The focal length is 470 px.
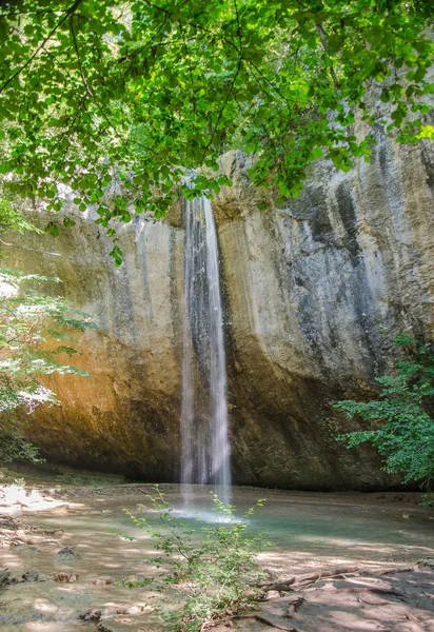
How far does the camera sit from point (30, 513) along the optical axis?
8.41m

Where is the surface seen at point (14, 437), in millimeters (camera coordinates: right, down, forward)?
(-3382, 2029, 7797)

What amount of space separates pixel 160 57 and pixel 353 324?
7.73m

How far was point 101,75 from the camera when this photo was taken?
344 cm

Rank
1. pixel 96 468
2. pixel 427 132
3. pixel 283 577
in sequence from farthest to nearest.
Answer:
pixel 96 468, pixel 283 577, pixel 427 132

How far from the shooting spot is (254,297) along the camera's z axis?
11289 mm

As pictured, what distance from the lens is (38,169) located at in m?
3.64

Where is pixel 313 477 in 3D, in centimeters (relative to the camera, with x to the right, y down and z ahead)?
(240, 403, 1166)

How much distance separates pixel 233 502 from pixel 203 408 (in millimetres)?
3002

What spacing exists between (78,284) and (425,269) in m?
9.25

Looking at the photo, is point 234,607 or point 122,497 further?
point 122,497

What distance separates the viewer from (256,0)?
3.22 m

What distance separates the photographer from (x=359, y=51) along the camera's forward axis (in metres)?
2.87

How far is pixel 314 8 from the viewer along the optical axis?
270cm

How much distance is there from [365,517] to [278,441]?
3.85 meters

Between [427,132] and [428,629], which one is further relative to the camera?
[427,132]

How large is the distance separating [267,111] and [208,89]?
18.7 inches

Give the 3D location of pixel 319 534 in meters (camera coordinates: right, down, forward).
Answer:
(1.49, 3.16, 6.77)

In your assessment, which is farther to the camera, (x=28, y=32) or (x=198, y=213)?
(x=198, y=213)

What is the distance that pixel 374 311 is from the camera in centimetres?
965

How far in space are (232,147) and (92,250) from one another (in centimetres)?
508

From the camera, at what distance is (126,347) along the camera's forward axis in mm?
12969

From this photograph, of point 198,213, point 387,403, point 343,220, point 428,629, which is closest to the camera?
point 428,629
